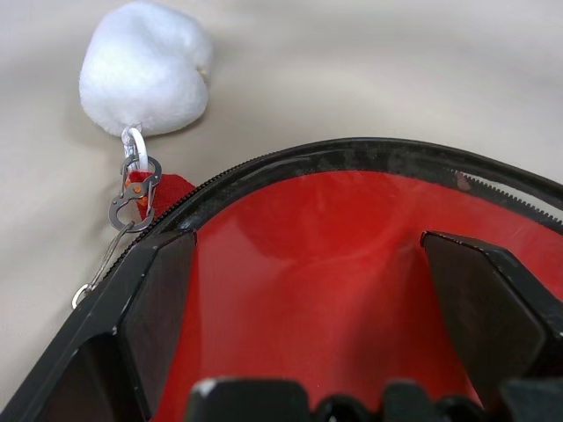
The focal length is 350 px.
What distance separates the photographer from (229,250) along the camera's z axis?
0.106m

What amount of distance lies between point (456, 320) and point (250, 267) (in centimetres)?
5.7

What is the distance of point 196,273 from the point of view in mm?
101

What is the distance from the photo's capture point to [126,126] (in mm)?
142

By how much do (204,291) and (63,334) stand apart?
44mm

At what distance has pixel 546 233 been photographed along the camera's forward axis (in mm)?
118

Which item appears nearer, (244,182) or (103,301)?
(103,301)

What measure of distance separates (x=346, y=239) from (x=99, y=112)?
0.364 feet

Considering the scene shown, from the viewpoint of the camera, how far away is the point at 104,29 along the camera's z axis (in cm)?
14.0

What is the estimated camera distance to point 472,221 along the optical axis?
0.119m

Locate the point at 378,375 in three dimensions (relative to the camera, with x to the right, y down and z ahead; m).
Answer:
(0.025, 0.042, 0.089)

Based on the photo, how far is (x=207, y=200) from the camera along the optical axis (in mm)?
112

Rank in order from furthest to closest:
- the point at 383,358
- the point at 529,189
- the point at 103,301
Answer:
the point at 529,189 > the point at 383,358 > the point at 103,301

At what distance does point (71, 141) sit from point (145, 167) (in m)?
0.045

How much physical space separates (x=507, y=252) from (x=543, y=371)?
2.5 cm

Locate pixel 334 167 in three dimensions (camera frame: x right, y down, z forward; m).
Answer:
(0.019, -0.016, 0.125)

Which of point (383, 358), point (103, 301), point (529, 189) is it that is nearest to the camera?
point (103, 301)

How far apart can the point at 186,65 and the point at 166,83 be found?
1.6 centimetres

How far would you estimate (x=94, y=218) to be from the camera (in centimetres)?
12.6

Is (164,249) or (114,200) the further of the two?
(114,200)

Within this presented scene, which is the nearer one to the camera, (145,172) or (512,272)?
(512,272)

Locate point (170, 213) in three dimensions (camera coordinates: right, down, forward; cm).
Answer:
(-3.5, 0.0, 10.9)

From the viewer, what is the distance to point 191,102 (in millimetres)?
148
